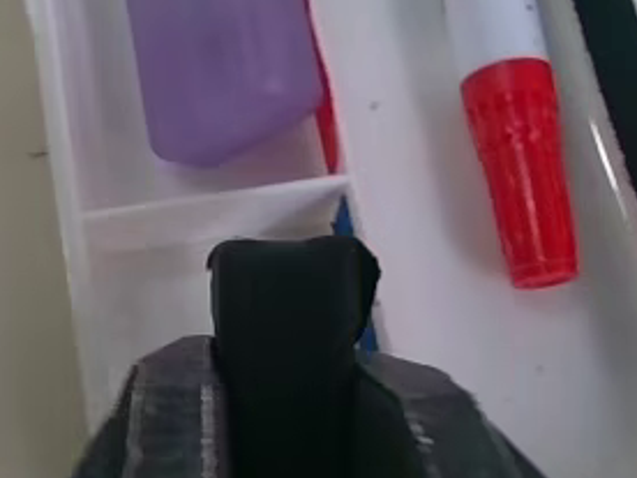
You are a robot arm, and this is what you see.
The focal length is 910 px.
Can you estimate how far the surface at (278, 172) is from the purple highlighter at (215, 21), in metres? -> 0.023 m
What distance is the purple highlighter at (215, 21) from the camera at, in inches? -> 4.8 in
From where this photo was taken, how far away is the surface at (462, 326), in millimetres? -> 132 mm
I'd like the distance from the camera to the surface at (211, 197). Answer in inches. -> 4.9 in
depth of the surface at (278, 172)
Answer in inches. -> 5.2 in
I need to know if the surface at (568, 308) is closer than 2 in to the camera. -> nope
